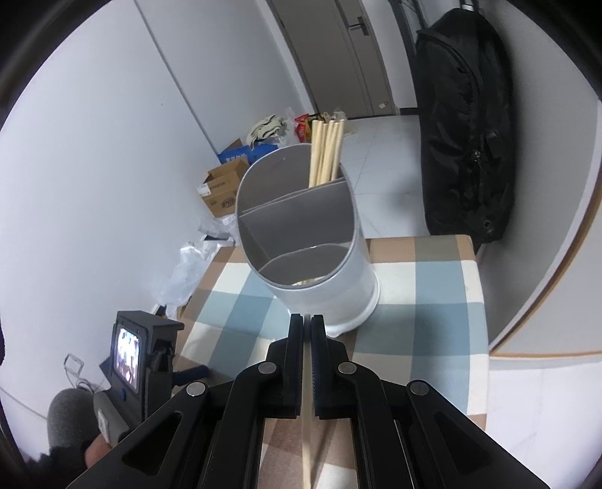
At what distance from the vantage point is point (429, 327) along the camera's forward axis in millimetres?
219

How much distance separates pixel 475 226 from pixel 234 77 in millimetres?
1758

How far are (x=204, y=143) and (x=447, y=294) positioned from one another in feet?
4.552

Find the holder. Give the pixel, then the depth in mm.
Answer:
[301, 240], 233 mm

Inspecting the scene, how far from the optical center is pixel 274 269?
0.203 m

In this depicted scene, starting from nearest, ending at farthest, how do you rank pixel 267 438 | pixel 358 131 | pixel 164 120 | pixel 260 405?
pixel 260 405 → pixel 267 438 → pixel 164 120 → pixel 358 131

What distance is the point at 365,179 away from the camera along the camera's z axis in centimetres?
121.9

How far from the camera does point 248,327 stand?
30.4 cm

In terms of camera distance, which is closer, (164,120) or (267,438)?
(267,438)

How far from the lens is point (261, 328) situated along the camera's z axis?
11.68 inches

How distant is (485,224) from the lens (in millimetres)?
287

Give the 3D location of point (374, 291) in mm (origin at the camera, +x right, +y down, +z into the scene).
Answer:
(76, 35, 256)

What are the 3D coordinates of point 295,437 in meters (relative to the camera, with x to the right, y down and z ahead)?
(-0.012, 0.180, 0.187)

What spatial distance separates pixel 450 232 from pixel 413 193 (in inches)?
29.61

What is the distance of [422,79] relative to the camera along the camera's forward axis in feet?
0.880

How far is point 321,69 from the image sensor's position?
173.0 cm

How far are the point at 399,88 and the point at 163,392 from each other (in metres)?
2.501

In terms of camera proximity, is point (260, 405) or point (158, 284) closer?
point (260, 405)
